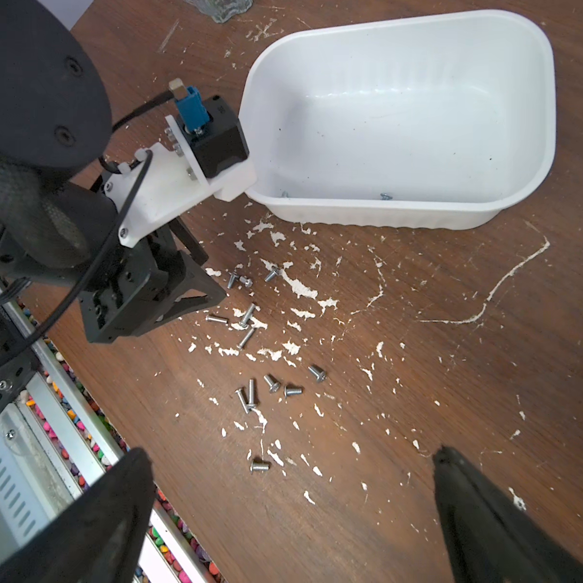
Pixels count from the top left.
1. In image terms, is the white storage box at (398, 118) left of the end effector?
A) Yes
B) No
B)
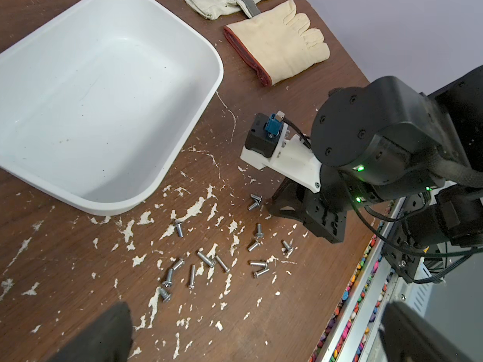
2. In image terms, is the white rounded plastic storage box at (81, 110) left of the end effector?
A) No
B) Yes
B)
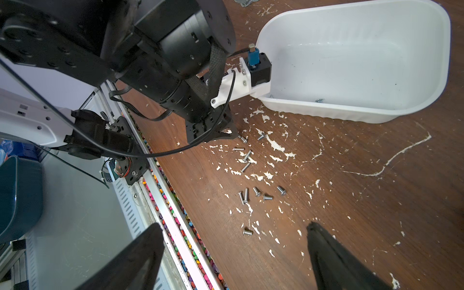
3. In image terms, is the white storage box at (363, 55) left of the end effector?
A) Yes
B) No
B)
